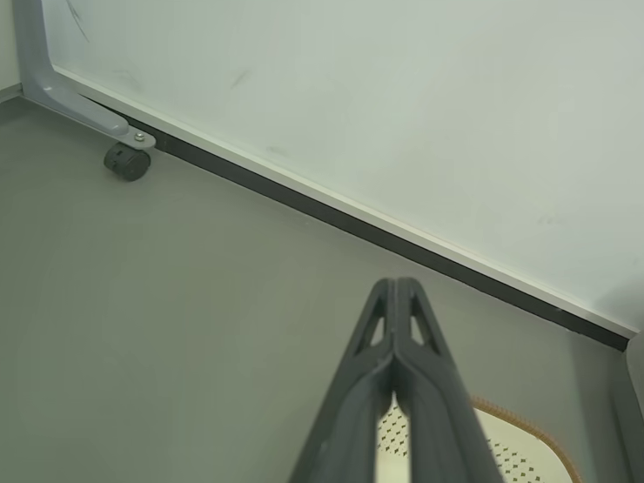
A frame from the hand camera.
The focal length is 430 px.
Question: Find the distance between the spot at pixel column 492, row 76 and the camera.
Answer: 58.6 centimeters.

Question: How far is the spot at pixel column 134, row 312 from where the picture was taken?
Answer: 58.4 centimeters.

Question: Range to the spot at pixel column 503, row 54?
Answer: 56.5 centimeters.

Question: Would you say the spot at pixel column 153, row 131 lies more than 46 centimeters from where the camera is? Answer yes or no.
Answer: Yes.

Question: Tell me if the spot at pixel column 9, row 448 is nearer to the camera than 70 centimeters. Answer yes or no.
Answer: Yes.

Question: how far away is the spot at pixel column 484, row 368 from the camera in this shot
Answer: 68.6 centimeters.

